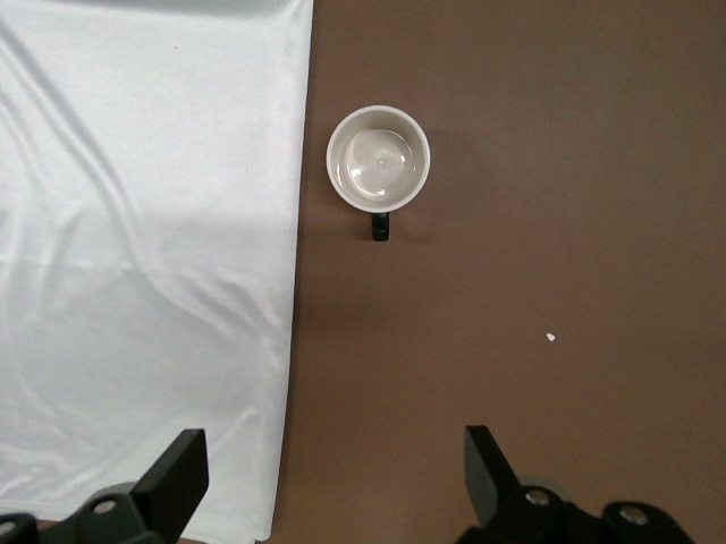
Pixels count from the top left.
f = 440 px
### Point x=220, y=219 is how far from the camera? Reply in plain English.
Measured from the camera, point x=220, y=219 is 20.0 inches away.

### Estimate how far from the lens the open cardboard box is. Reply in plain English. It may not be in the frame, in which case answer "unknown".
unknown

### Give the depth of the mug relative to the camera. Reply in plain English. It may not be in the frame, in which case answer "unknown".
The camera sees the mug at a depth of 18.9 inches.

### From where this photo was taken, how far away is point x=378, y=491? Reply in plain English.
The range from the camera to point x=378, y=491 is 22.4 inches.

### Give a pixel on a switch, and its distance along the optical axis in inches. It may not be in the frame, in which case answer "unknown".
unknown

